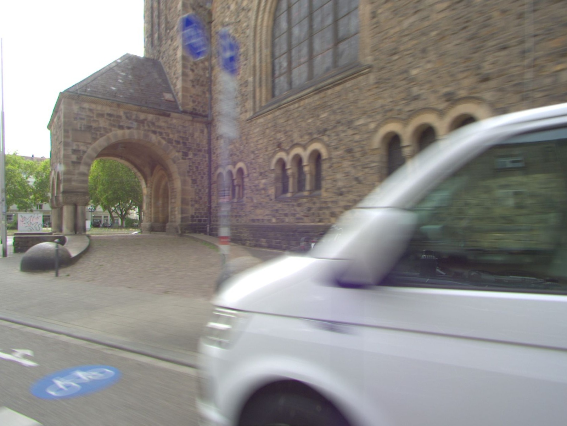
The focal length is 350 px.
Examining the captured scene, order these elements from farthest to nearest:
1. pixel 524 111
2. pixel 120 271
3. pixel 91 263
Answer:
pixel 91 263
pixel 120 271
pixel 524 111

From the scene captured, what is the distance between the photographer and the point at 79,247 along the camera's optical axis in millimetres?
12153

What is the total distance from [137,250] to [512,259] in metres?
12.8

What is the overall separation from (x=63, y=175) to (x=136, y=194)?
66.2m

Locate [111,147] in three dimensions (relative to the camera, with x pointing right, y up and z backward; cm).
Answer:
(-981, 357, -1956)

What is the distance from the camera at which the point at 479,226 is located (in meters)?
1.34

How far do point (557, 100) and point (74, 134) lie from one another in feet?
58.6

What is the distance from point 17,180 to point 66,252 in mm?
84452

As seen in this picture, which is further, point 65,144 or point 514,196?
point 65,144

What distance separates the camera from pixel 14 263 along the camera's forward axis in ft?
35.7

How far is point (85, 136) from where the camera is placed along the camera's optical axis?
619 inches

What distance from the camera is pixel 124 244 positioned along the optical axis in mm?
14561

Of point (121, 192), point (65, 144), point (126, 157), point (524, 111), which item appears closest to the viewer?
point (524, 111)

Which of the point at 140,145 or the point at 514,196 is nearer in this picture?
the point at 514,196

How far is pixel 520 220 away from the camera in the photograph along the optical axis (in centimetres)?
124

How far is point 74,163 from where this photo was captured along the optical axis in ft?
50.7

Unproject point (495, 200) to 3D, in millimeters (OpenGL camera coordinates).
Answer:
(801, 46, -1338)

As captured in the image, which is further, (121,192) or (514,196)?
(121,192)

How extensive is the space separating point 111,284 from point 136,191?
70141mm

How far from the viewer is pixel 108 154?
21.8 meters

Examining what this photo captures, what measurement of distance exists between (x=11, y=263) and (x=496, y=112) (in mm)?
13552

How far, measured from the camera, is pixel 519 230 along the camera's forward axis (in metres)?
1.32

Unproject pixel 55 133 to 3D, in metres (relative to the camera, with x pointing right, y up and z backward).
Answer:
(-12.70, 4.23, -19.07)
